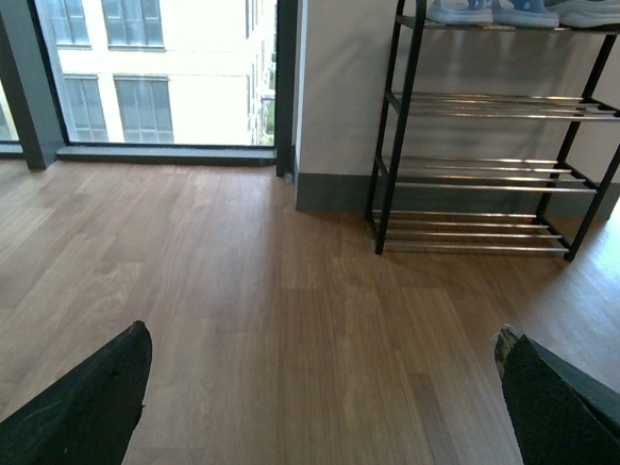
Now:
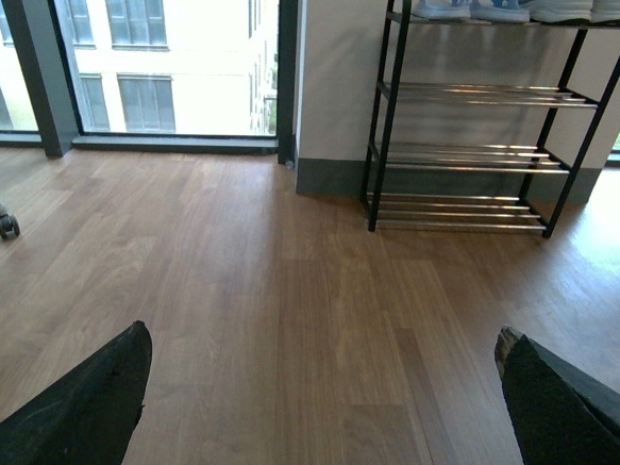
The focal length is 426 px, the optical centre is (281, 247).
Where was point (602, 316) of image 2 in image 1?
out of view
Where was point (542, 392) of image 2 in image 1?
on the gripper
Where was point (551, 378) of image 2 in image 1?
on the gripper
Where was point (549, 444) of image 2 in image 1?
on the gripper
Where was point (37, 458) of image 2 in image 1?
on the gripper
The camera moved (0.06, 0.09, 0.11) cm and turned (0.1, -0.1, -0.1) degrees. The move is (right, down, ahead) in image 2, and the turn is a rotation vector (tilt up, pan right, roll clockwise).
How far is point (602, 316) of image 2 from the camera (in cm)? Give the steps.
In image 1: out of view, so can't triangulate
Depth by eye ≈ 85.0 cm
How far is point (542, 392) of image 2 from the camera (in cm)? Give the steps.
In image 1: it moves with the camera, so can't triangulate
Depth by eye ≈ 8.2 cm
